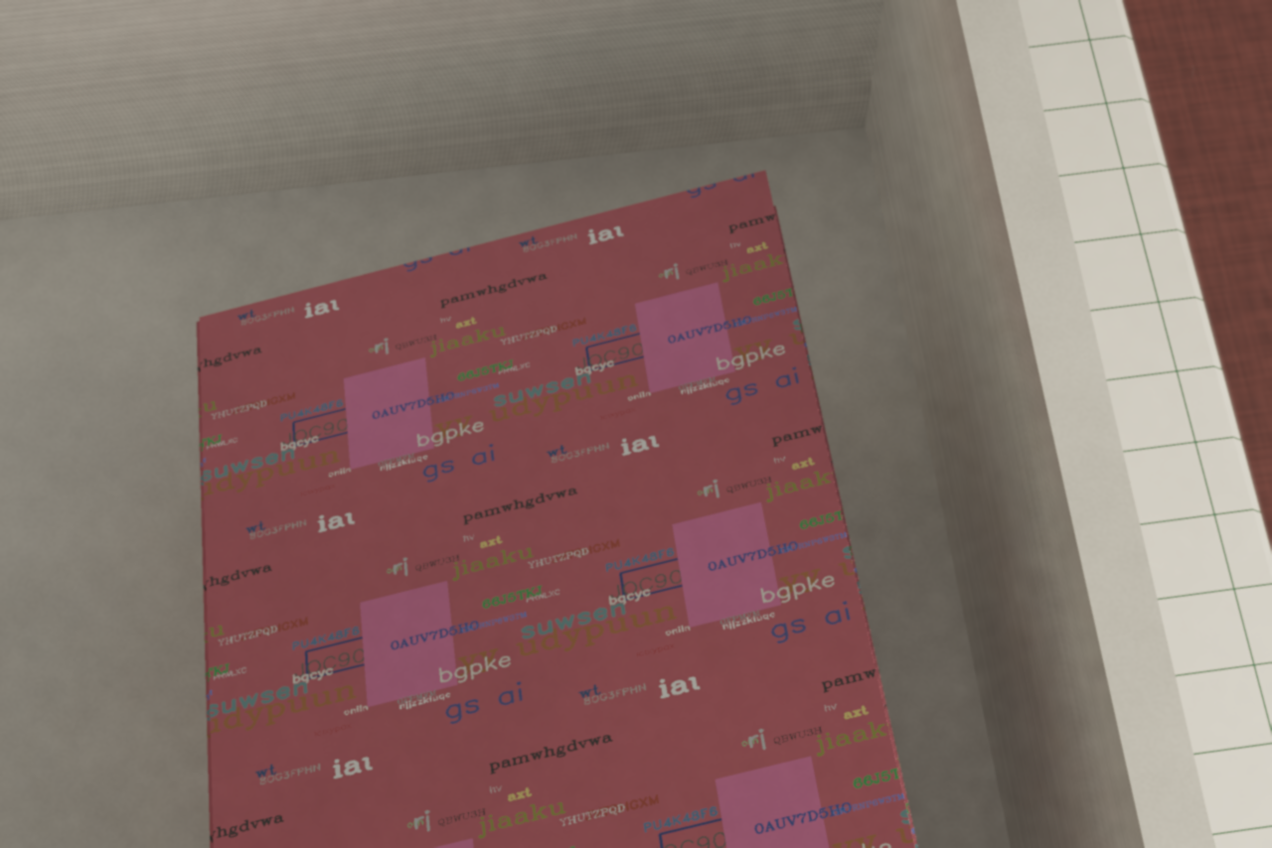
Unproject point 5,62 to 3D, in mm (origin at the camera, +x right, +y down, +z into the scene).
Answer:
(-131, -75, 662)

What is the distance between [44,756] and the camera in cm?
65.6

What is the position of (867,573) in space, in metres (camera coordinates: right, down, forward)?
(0.049, 0.032, 0.678)

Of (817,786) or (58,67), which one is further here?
(58,67)

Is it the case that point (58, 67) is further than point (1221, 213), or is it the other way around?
point (1221, 213)

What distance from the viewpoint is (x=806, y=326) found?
706mm

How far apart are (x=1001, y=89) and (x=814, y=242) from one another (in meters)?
0.125

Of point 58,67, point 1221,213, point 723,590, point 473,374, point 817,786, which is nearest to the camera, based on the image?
point 817,786

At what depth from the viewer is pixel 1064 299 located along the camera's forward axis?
575 mm

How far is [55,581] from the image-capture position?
0.674 m

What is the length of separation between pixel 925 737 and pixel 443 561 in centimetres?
12.5

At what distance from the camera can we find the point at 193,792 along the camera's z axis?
0.653 m

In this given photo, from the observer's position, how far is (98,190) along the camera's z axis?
0.710 m

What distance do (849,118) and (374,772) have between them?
23.2 cm

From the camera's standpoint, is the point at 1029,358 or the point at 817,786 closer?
the point at 817,786

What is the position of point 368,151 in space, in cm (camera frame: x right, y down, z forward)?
(-6.0, -6.1, 71.1)

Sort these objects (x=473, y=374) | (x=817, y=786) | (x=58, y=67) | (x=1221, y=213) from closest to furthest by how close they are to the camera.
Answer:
(x=817, y=786)
(x=473, y=374)
(x=58, y=67)
(x=1221, y=213)

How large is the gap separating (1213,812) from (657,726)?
159 millimetres

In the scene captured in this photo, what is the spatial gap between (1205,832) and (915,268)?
0.189 metres

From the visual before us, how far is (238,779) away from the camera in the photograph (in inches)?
22.29

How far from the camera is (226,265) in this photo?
71.1cm

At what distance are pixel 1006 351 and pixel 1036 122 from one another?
0.043 meters

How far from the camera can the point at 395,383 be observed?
625 millimetres
